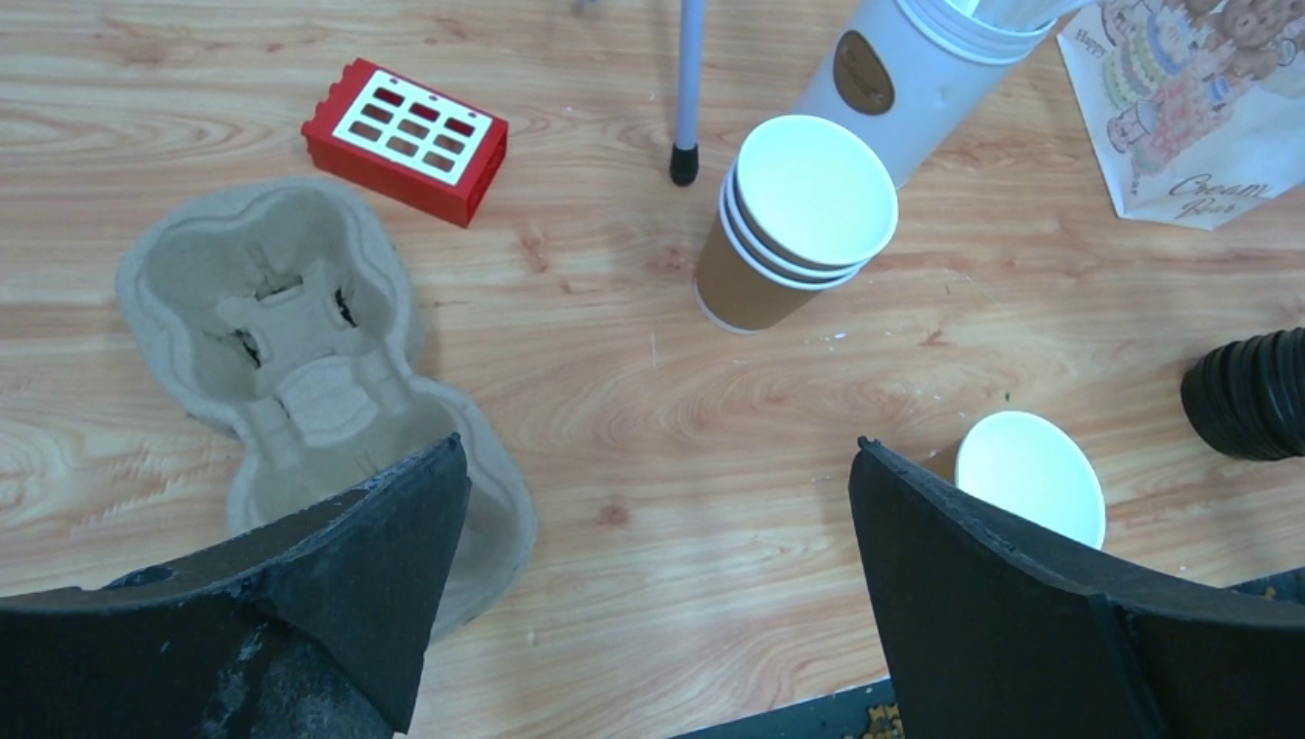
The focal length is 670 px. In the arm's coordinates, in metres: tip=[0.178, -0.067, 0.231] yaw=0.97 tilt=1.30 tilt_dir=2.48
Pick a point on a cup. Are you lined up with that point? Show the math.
Cup: at (804, 224)
Spot straight below the gripper: (555, 571)
Gap right in the picture ≈ 0.098 m
Gap up in the picture ≈ 0.154 m
Picture right, in the arm's axes = (cos(yaw), sin(yaw)) = (cos(0.97), sin(0.97)) = (0.565, 0.825)
Picture up, in the arm's axes = (-sin(yaw), cos(yaw)) = (-0.825, 0.565)
Move = gap right · picture right + gap up · picture up = 0.098 · (0.565, 0.825) + 0.154 · (-0.825, 0.565) = (-0.072, 0.168) m
Target = tip + move = (0.178, -0.067) + (-0.072, 0.168) = (0.106, 0.101) m
Distance to move = √((-0.072)² + 0.168²) = 0.183 m
Lined up (within 0.02 m)? 0.183 ≥ 0.02, so no
